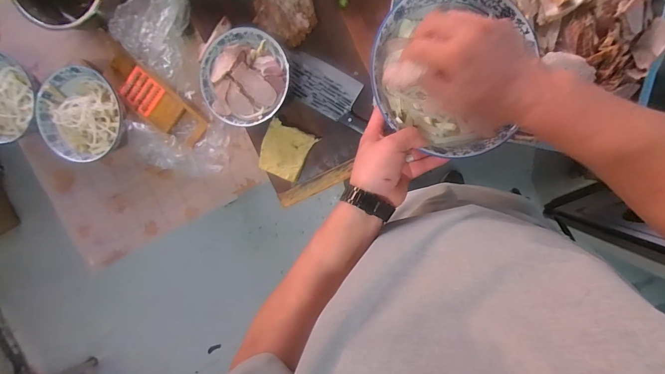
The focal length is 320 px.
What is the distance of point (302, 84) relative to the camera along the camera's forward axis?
0.694 metres

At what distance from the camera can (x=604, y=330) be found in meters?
0.208

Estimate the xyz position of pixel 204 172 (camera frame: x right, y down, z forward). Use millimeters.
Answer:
(-311, -36, 781)

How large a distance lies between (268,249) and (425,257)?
1563 millimetres

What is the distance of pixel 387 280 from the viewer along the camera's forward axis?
11.68 inches

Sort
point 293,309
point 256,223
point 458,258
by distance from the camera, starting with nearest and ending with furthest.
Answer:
point 458,258
point 293,309
point 256,223

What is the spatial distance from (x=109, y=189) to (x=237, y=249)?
37.35 inches

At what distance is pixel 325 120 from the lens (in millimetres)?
694

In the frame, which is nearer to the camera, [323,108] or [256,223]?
[323,108]

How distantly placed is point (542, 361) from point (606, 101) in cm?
21.6

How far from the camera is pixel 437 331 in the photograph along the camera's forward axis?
240mm

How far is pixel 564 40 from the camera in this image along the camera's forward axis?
0.461m

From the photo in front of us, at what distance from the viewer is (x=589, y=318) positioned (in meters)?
0.220

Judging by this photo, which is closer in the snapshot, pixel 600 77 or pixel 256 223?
pixel 600 77

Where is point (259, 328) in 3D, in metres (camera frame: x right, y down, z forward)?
(-0.085, 0.165, 0.378)

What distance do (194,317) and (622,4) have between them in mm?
2096

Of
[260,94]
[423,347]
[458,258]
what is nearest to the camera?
[423,347]

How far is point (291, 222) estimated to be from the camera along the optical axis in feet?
5.855

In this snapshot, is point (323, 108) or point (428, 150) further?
point (323, 108)

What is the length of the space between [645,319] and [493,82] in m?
0.207

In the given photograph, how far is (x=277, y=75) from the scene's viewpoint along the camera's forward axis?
640mm

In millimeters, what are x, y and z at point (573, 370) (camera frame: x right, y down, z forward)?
(144, 109, 193)

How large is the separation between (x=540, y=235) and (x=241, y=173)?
642 millimetres
